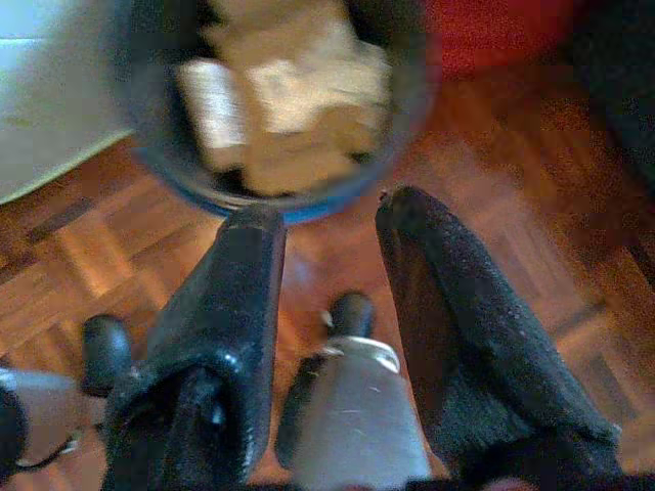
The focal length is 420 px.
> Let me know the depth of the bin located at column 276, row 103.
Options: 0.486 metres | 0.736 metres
0.486 metres
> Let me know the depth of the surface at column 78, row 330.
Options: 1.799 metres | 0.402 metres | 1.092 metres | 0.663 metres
0.663 metres
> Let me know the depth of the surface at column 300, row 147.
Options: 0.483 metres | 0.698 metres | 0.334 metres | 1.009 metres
0.483 metres
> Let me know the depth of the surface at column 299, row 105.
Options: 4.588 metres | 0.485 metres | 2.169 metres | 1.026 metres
0.485 metres
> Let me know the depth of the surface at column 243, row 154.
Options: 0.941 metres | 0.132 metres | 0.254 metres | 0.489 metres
0.489 metres
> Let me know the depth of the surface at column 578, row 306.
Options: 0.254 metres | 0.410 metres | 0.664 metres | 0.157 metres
0.664 metres
